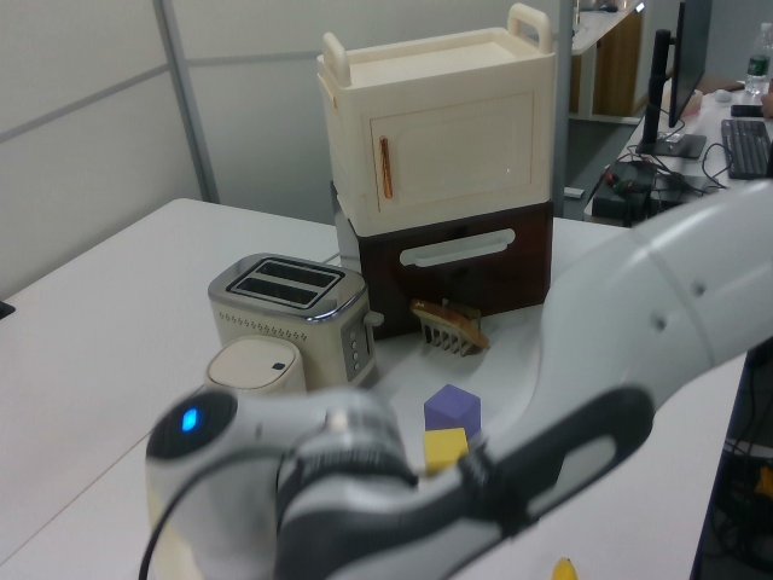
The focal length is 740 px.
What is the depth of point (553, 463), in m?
0.434
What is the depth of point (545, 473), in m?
0.434
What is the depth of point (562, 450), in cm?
43.2
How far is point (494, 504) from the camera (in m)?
0.433
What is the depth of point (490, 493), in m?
0.430
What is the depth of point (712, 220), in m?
0.461
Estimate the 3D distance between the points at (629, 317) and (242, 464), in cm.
26.6
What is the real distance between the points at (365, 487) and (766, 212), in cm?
30.0
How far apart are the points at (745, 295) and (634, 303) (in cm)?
6.6
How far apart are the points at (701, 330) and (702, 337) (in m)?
0.005
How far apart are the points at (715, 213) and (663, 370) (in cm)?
10.5
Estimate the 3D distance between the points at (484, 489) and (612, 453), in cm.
8.4
